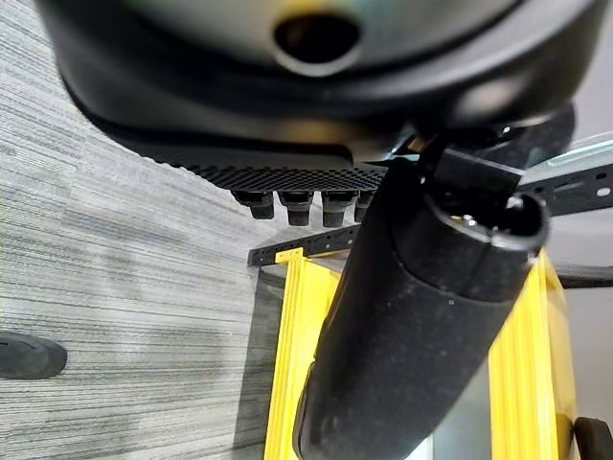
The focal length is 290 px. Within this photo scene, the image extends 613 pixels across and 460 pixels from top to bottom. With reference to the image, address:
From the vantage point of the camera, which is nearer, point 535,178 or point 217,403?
point 535,178

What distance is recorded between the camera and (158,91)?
0.167 feet

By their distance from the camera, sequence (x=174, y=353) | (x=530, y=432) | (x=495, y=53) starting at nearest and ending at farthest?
(x=495, y=53) < (x=530, y=432) < (x=174, y=353)

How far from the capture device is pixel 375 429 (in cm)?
8.0

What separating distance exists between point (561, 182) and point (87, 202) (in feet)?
2.356

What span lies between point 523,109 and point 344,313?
5.7cm

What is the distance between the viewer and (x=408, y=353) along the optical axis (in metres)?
0.068

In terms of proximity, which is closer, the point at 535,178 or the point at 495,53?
the point at 495,53

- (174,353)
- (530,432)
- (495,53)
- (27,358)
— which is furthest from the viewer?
(174,353)

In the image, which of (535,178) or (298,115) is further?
(535,178)

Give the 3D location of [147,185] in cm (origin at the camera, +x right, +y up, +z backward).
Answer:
(-34.4, 11.0, -58.3)

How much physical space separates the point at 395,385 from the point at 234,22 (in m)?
0.080

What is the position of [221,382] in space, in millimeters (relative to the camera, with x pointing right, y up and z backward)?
(-221, -320, -660)

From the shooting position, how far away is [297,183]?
0.090 metres

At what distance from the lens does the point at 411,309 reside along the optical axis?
0.064 meters

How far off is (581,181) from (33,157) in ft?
2.577

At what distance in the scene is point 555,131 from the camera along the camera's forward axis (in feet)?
0.181

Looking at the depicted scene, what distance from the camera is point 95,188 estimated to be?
52.6 cm

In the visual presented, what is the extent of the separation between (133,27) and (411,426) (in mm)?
101

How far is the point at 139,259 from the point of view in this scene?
563 millimetres

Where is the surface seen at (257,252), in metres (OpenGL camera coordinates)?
(-0.156, -0.029, -0.724)

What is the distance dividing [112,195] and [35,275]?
17.4cm

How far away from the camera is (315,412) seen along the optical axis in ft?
0.287
